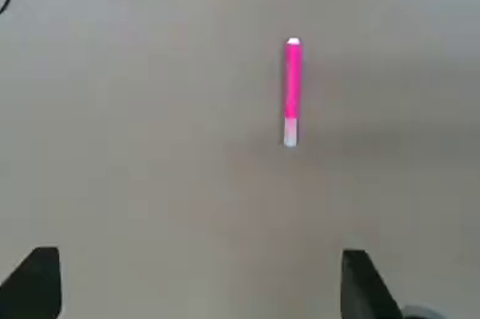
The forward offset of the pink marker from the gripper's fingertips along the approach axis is 17.0 inches.
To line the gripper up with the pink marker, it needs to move 3.0 inches right.
